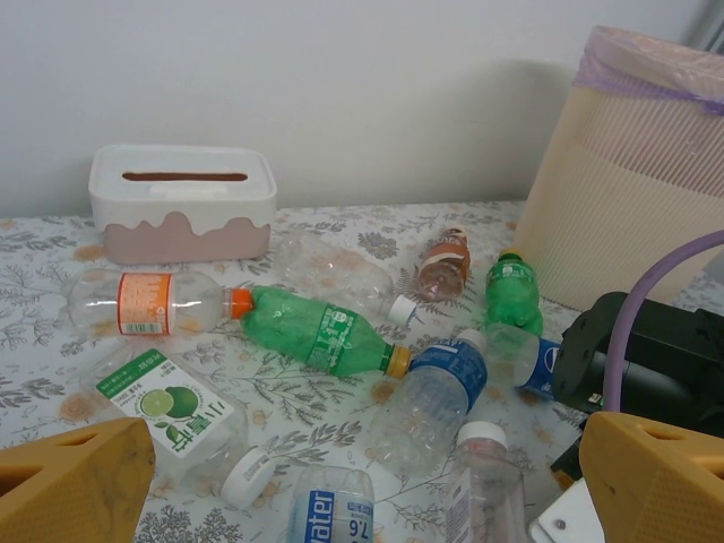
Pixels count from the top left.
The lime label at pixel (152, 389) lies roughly 29.7 centimetres from the fingertips.
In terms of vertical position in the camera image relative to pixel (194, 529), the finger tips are further up.
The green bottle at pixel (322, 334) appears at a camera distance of 40.1 centimetres.
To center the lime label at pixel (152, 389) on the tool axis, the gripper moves 16.1 centimetres to the left and 15.5 centimetres down.
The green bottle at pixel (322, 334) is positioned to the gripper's left.
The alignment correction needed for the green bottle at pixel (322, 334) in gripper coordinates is 3.6 centimetres to the left and 15.1 centimetres down.
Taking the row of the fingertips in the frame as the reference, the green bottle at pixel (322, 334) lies above it.
